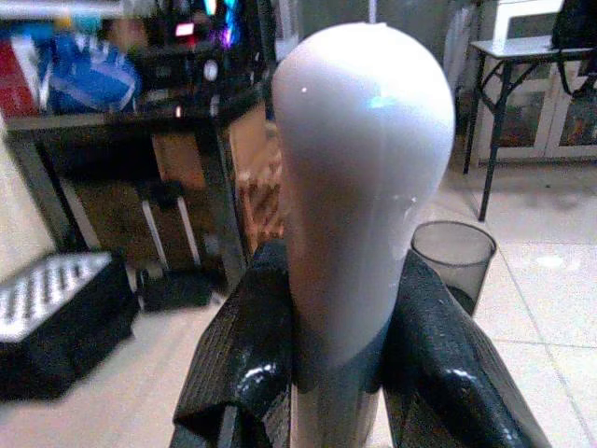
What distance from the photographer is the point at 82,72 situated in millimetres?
1047

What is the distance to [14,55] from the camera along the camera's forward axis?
1.018 meters

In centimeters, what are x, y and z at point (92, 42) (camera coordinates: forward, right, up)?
(110.6, -61.2, 53.3)

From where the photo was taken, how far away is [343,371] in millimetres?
68

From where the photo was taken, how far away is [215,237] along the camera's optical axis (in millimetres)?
1282

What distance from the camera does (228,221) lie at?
1126mm

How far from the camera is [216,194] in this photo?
108.9 cm

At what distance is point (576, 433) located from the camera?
2.722 ft

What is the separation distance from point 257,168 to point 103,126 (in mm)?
445

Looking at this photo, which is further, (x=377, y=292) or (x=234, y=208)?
(x=234, y=208)

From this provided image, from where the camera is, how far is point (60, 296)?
1.017 meters

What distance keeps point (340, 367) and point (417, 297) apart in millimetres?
19

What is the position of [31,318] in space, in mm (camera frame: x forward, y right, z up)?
(947, -678, -238)

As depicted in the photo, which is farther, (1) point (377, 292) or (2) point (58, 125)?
(2) point (58, 125)

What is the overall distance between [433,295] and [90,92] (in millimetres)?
1212

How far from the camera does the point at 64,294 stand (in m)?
1.023

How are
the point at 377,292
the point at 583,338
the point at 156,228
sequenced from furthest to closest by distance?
the point at 156,228
the point at 583,338
the point at 377,292

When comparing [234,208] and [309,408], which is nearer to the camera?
[309,408]

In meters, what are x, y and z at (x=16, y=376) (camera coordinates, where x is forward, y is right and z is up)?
(0.930, -0.701, -0.375)

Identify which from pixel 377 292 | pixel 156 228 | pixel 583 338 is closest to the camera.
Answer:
pixel 377 292

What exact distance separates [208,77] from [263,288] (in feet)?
4.306

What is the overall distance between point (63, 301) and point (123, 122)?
19.60 inches

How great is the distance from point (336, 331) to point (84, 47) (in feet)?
4.257
